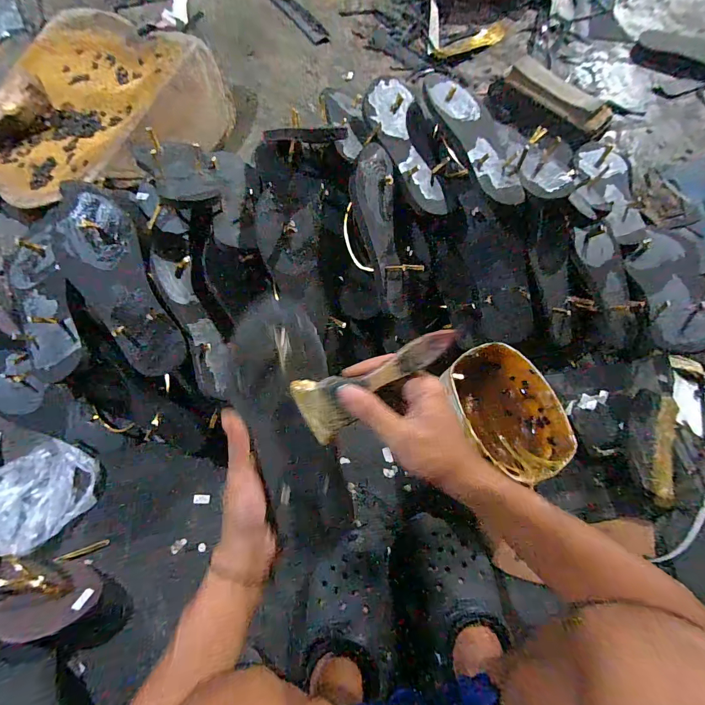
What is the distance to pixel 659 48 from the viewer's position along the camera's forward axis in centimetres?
80.3

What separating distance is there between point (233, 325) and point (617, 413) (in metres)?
0.587

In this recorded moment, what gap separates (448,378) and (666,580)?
298mm

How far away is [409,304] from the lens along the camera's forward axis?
1.743 feet

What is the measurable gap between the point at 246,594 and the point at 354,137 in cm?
55.3

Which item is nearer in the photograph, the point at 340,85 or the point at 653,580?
the point at 653,580

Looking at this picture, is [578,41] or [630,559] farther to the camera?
[578,41]

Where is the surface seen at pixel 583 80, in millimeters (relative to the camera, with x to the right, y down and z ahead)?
(514, -606, 805)

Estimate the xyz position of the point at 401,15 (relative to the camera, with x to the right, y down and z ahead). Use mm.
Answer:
(116, -792, 850)

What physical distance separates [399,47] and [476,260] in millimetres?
648

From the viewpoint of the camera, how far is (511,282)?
540mm

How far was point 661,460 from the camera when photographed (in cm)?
53.9

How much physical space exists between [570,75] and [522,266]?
1.976 feet

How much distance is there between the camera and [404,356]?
30.7 cm

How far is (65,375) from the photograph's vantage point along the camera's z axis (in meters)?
0.554

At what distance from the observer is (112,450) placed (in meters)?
0.561

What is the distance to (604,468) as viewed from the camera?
21.78 inches

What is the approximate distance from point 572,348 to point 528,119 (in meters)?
0.532

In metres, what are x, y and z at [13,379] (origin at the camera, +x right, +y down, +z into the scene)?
(-0.517, 0.042, 0.551)

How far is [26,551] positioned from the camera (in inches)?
19.55

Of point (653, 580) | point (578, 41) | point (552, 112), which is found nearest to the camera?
point (653, 580)

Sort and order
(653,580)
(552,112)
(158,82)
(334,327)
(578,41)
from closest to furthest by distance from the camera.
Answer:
(653,580), (334,327), (158,82), (552,112), (578,41)

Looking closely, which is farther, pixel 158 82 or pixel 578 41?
pixel 578 41
